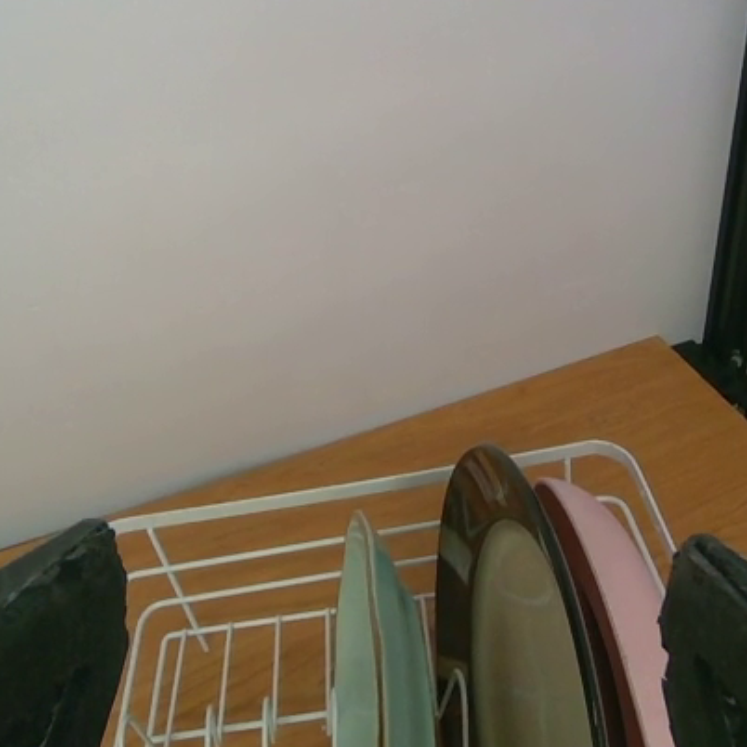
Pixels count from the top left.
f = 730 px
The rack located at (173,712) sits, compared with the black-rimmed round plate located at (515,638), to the left in the photo.
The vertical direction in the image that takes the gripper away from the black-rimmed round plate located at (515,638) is up.
